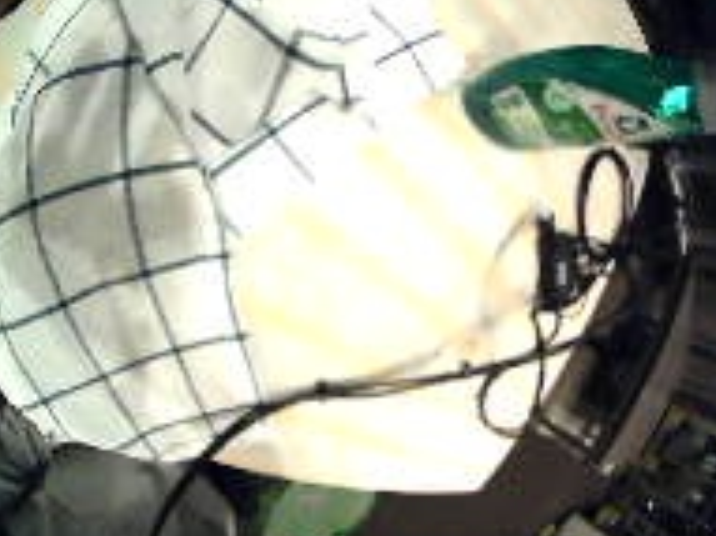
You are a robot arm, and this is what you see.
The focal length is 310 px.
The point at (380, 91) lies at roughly 179 millimeters from the camera.
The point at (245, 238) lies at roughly 179 millimeters from the camera.
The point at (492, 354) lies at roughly 277 millimeters from the camera.
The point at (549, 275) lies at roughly 256 millimeters from the camera.
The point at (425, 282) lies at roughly 230 millimeters from the camera.
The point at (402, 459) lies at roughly 268 millimeters from the camera.
